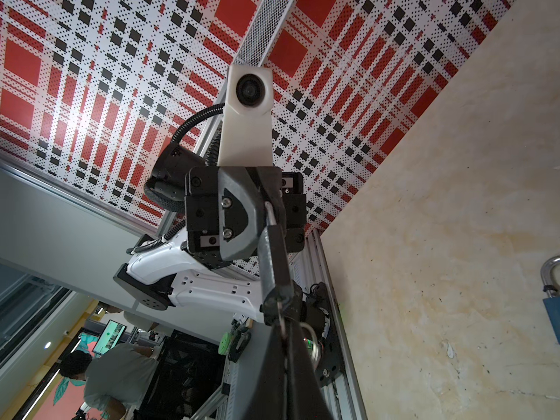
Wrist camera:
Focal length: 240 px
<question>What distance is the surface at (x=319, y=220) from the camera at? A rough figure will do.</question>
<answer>77 cm.</answer>
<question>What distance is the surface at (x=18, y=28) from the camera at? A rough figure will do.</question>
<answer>52 cm.</answer>
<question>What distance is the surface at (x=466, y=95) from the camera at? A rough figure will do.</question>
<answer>46 cm.</answer>
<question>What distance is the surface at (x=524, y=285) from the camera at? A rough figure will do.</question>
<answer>26 cm.</answer>
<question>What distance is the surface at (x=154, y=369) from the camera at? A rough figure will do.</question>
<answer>204 cm.</answer>
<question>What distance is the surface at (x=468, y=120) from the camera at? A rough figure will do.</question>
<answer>43 cm.</answer>
